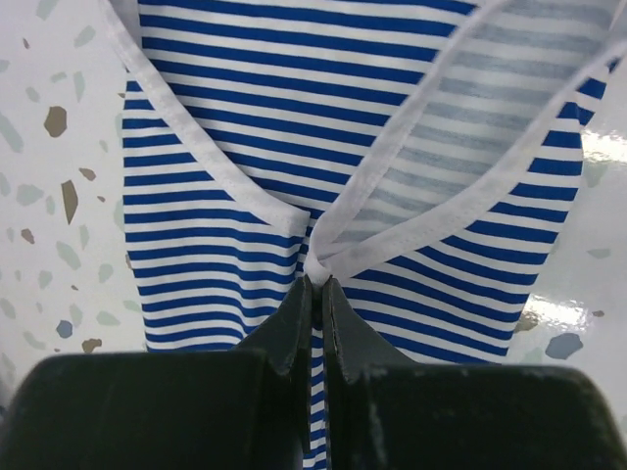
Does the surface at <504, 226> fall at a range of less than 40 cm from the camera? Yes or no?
yes

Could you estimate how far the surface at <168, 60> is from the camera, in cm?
17.6 cm

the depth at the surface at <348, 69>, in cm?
16.2 cm

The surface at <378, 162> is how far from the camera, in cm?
16.6 cm

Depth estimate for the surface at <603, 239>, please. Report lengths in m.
0.160 m

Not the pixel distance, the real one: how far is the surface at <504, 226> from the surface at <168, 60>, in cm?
16.7 cm

